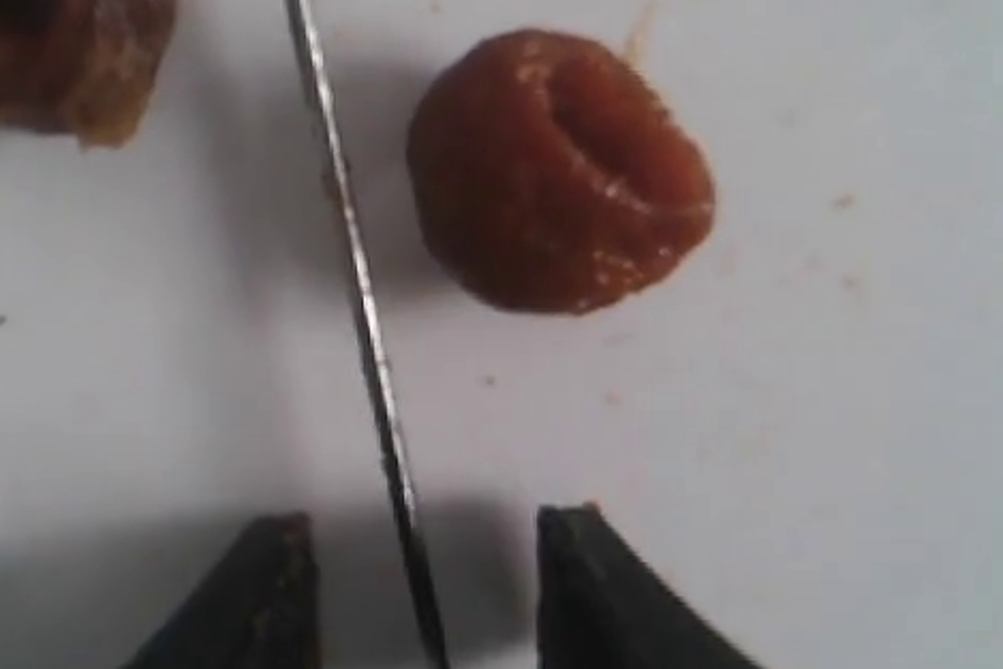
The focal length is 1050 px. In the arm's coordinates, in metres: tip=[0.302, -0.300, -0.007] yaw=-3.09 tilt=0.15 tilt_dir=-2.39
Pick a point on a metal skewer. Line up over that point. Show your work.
Metal skewer: pixel (437, 625)
Where the gripper would land: (416, 570)
Gap right in the picture: about 0.003 m
Gap up in the picture: about -0.007 m
Picture right, in the arm's axes = (cos(yaw), sin(yaw)) = (cos(-3.09), sin(-3.09)) = (-0.999, -0.052)
Picture up, in the arm's axes = (-sin(yaw), cos(yaw)) = (0.052, -0.999)
Move = gap right * picture right + gap up * picture up = 0.003 * (-0.999, -0.052) + (-0.007) * (0.052, -0.999) = (-0.003, 0.007) m
Target = tip + move = (0.302, -0.300) + (-0.003, 0.007) = (0.299, -0.293) m
Length of the move = sqrt((-0.003)^2 + 0.007^2) = 0.008 m
Lined up to begin with (within 0.02 m)? 0.008 < 0.02, so yes
